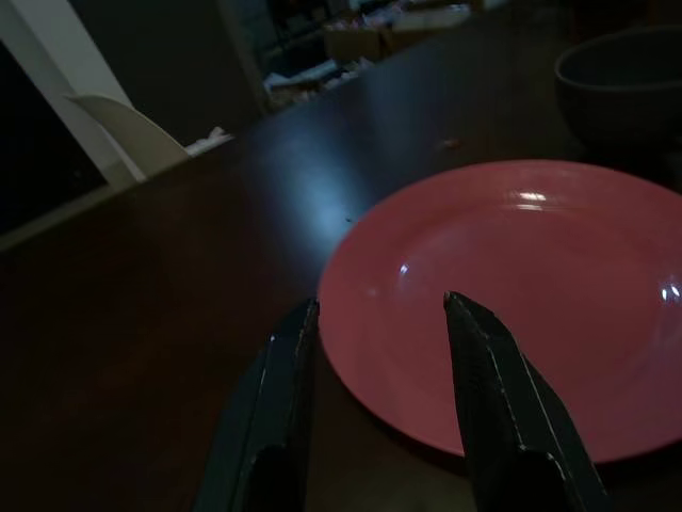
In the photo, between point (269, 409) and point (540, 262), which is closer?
point (269, 409)

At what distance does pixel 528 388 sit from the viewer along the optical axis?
7.3 centimetres

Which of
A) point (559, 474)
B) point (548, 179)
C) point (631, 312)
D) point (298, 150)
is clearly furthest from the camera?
point (298, 150)

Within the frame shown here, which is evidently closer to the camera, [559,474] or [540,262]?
[559,474]

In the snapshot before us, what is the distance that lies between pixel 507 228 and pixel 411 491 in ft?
0.532

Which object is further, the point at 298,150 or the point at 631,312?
the point at 298,150

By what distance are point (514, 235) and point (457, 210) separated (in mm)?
43

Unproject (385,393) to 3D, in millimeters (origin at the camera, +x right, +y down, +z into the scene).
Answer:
(18, 60, 190)

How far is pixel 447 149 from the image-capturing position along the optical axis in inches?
14.42

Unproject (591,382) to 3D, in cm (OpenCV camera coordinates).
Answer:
(10.0, 5.1, 17.4)

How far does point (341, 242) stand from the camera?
0.923ft

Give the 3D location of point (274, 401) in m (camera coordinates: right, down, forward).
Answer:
(-0.012, 0.024, 0.072)

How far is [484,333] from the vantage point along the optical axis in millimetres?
85

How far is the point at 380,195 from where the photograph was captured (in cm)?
33.9

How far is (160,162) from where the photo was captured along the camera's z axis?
85.4cm

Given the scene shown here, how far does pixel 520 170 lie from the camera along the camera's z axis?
0.924 feet

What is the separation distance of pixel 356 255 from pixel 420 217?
5.3 cm

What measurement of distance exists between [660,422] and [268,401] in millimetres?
148

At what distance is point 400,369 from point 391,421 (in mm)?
32

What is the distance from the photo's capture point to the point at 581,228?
24.4 centimetres

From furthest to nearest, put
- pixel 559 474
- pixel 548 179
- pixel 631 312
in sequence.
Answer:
1. pixel 548 179
2. pixel 631 312
3. pixel 559 474

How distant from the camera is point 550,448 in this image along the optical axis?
6.4 centimetres

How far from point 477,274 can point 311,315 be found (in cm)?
16.4
